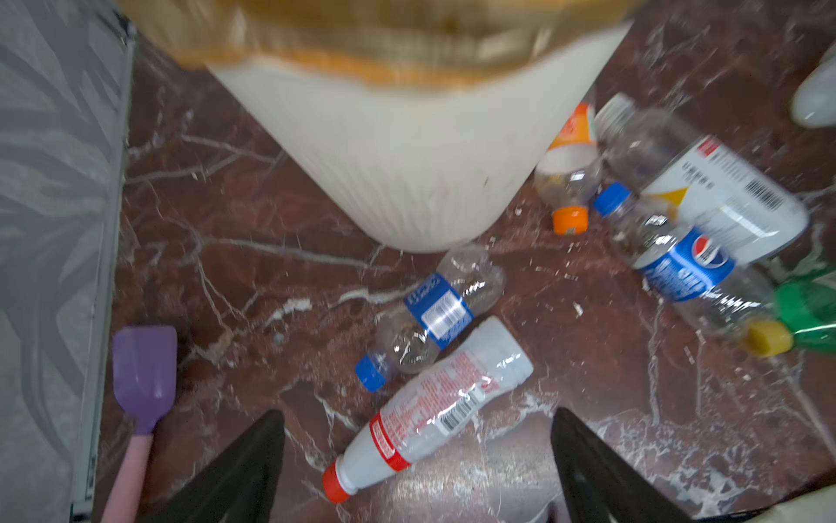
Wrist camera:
- Distance of the small blue-label bottle at x=434, y=312 from the lens?
- From where the picture was taken, the small blue-label bottle at x=434, y=312 is about 10.0 in away.
- how long is the thing, the white red-capped bottle at x=434, y=402
- In real life, the white red-capped bottle at x=434, y=402 is about 8.0 in long.
- how far away is the white red-capped bottle at x=434, y=402 from the camera in this shot
- The range from the camera to the white red-capped bottle at x=434, y=402 is 9.4 in.
